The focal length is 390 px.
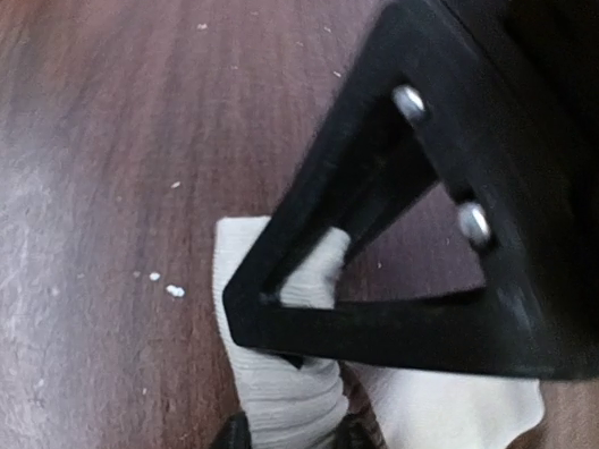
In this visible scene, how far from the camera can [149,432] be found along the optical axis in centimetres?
8.8

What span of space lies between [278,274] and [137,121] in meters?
0.072

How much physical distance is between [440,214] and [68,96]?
0.145 meters

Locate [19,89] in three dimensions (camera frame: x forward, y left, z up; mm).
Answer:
(100, 94, 46)

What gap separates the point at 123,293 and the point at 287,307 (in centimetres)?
5.0

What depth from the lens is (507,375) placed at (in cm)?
4.1

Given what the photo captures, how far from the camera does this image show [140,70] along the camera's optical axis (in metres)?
0.119

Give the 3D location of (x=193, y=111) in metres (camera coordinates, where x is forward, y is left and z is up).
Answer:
(0.122, 0.035, 0.038)

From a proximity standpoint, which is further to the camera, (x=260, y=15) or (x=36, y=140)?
(x=260, y=15)

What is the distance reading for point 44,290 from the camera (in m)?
0.088

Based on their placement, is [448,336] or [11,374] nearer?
[448,336]

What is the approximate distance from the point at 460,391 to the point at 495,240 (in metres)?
0.098

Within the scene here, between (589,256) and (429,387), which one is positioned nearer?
(589,256)

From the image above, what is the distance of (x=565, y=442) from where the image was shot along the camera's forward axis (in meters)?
0.144

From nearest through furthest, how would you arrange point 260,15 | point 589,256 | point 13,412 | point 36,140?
1. point 589,256
2. point 13,412
3. point 36,140
4. point 260,15

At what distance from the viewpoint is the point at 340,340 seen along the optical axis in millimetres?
65

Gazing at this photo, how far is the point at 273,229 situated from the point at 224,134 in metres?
0.057

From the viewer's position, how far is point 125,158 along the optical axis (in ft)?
0.356

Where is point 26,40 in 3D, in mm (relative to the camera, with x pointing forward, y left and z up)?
(105, 100, 68)

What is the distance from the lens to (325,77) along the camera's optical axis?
5.88 inches

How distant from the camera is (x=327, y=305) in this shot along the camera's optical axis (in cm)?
8.7

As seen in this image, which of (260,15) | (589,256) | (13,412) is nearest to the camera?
(589,256)

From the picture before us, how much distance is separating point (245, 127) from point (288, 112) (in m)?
0.019
